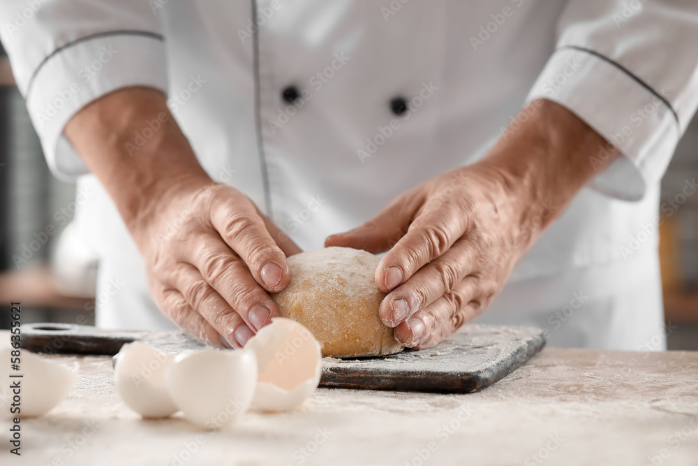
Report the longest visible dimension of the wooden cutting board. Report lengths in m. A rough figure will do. 0.33 m
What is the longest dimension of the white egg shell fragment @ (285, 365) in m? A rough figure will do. 0.05 m
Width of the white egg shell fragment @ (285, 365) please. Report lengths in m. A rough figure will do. 0.04 m
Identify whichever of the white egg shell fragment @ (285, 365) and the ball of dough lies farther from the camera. The ball of dough
